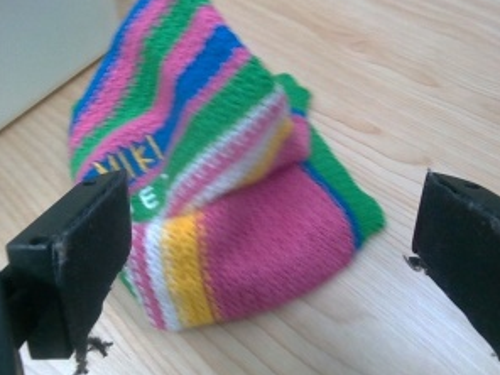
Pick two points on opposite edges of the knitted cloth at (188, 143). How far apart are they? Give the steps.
Physical size ~ 14.9 cm
Opposite edges: (118, 30), (286, 300)
Apparent size = sqrt((286 - 118)**2 + (300 - 30)**2) = 318 px
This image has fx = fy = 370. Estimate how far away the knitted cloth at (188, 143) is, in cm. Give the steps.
Depth = focal length * physical size / apparent size = 370 * 14.9 / 318 = 17.3 cm
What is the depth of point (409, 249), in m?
0.191
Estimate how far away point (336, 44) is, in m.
0.262
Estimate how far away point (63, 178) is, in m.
0.211
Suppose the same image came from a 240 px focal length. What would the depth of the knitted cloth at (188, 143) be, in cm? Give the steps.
Depth = focal length * physical size / apparent size = 240 * 14.9 / 318 = 11.2 cm
